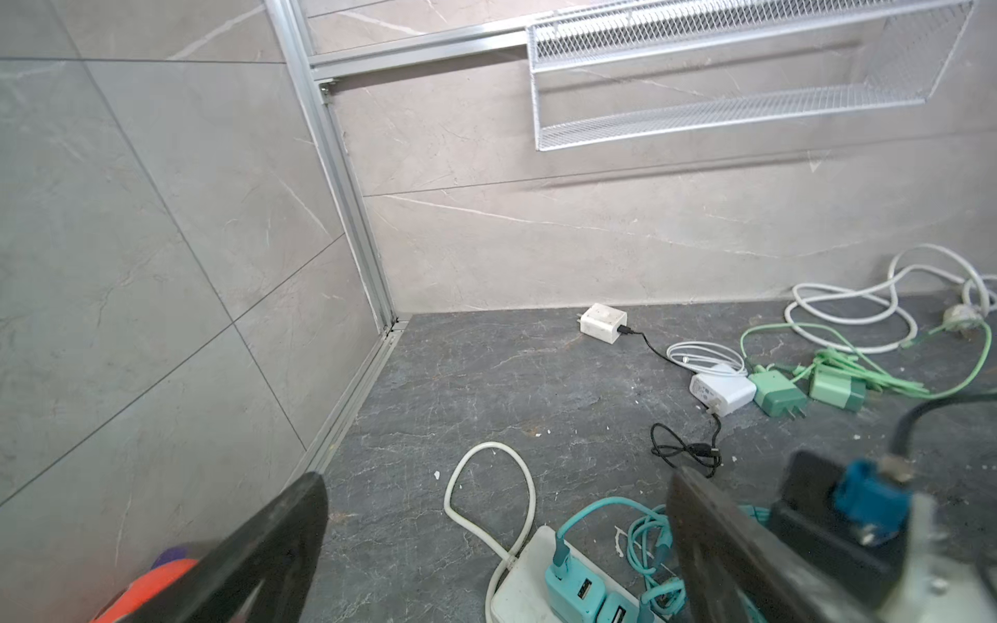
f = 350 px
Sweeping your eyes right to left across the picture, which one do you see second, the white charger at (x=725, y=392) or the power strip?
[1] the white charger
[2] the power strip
2
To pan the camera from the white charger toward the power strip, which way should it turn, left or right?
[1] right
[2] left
2
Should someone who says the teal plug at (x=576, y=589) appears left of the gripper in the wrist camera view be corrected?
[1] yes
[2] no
1
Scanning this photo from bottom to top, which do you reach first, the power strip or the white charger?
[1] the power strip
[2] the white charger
1
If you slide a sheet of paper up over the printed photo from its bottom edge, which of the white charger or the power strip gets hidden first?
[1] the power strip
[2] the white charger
1
